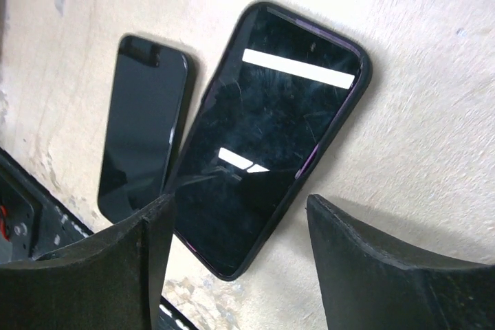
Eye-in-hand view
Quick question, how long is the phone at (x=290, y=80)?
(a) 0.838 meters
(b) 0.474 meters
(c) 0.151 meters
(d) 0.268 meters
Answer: (c) 0.151 meters
